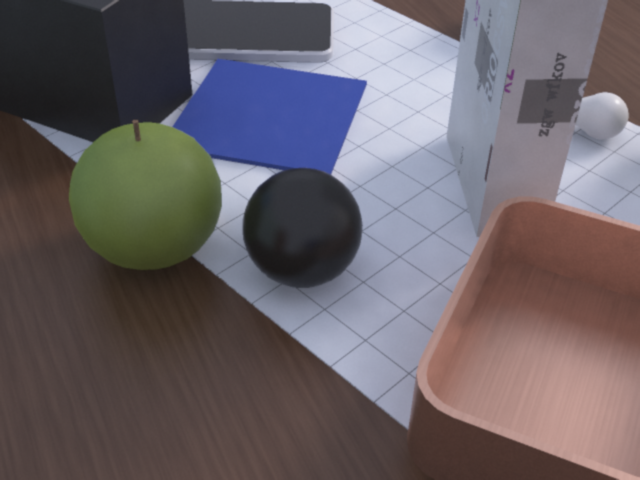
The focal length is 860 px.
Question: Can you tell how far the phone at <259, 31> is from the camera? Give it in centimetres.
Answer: I'd estimate 58.3 cm.

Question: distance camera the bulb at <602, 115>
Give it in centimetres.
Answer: Around 49.1 cm.

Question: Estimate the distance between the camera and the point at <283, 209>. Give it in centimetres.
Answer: Close to 37.8 cm.

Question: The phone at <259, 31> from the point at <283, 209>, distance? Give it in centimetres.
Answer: Roughly 24.4 cm.

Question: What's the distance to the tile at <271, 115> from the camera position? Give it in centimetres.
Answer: It's about 51.8 cm away.

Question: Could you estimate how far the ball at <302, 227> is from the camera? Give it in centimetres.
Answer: It's roughly 37.5 cm from the lens.

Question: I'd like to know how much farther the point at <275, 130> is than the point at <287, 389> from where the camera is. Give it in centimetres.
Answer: Depth difference is 13.6 cm.

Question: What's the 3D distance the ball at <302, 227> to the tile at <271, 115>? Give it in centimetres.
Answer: Straight line: 16.0 cm.

